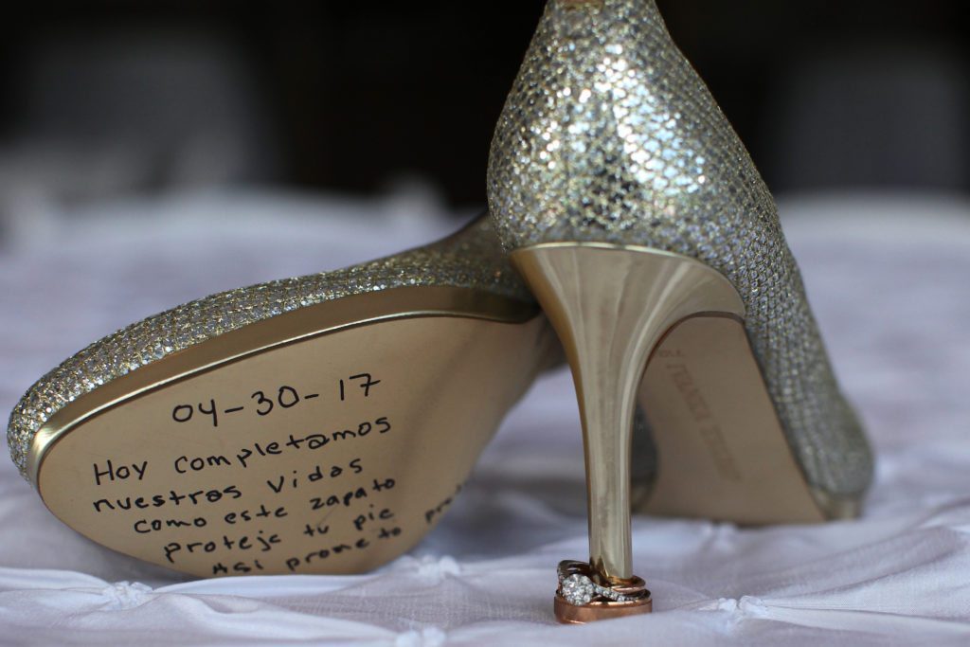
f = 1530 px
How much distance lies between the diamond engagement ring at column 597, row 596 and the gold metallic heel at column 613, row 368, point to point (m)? 0.049
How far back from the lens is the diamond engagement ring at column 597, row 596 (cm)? 33.0
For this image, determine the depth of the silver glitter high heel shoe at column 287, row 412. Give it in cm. 34.0
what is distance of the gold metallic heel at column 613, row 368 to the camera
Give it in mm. 335
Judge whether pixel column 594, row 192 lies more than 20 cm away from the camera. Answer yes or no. yes
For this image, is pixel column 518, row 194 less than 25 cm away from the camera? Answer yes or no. no
